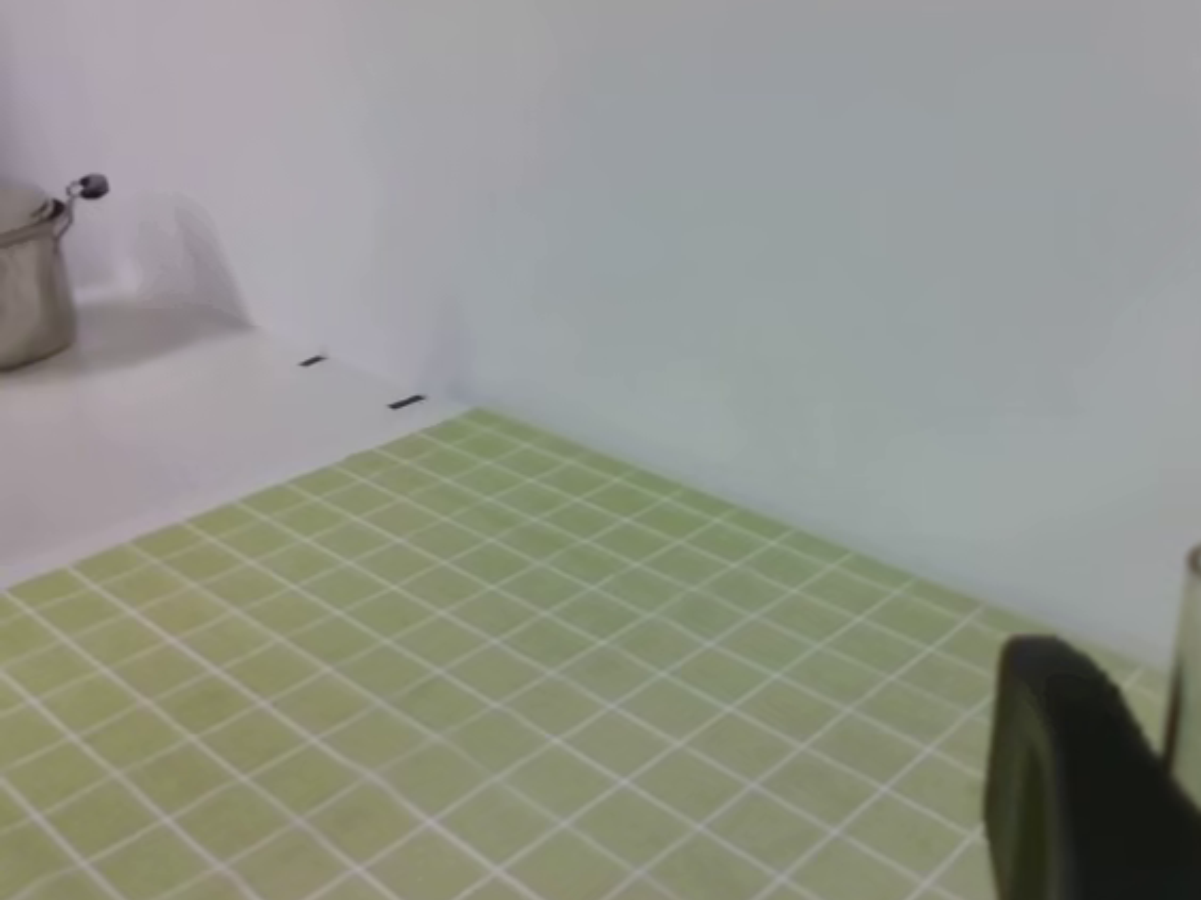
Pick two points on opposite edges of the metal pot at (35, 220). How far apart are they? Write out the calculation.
Actual size ≈ 14.5 cm
Edges: (54, 198), (54, 354)
Size in pixels = 354 - 198 = 156 px
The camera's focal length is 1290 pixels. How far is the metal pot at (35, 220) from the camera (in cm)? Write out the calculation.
Depth = focal length * actual size / size in pixels = 1290 * 14.5 / 156 = 119.9 cm
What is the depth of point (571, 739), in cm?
65.3
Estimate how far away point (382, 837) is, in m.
0.587
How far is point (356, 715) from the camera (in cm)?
67.1
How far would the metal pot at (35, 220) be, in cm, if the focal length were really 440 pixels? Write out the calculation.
Depth = focal length * actual size / size in pixels = 440 * 14.5 / 156 = 40.9 cm
